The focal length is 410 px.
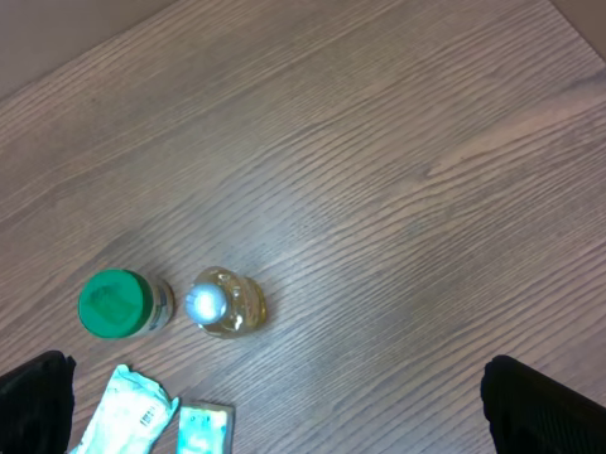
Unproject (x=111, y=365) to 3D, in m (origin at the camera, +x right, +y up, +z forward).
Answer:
(-0.216, -0.156, 0.452)

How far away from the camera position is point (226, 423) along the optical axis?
41.0cm

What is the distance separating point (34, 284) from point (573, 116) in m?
0.666

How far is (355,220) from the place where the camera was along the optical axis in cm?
47.3

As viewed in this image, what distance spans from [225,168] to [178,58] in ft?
0.546

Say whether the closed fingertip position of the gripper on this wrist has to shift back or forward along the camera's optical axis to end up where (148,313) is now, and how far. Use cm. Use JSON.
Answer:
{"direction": "forward", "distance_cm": 29.7}

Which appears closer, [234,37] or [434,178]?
[434,178]

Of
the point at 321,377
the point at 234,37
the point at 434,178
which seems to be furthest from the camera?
the point at 234,37

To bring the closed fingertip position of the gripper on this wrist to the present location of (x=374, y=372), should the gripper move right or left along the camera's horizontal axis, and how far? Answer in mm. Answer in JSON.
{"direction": "right", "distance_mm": 80}

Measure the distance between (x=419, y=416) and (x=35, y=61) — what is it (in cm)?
62.1

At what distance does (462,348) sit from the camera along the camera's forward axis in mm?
441

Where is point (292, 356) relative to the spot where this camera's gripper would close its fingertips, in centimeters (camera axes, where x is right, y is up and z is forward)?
(-0.8, -10.7, 35.2)

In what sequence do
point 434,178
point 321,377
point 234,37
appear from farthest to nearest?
point 234,37 → point 434,178 → point 321,377

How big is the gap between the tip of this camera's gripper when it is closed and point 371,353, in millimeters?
372

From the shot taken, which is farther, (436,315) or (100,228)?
(100,228)

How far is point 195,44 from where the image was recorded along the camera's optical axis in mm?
527

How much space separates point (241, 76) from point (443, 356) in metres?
0.407

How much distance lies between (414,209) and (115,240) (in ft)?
1.158

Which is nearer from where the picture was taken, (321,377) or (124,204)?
(321,377)

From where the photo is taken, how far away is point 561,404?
7.4cm

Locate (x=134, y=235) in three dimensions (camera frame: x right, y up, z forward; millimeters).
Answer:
(-201, -10, 481)

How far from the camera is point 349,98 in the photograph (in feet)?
1.648

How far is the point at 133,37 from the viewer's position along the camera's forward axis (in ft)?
1.752

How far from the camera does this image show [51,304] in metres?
0.469

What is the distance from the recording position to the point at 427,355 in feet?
1.448

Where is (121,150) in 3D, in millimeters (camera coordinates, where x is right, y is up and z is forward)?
(-227, 96, 503)

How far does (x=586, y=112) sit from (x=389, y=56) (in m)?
0.238
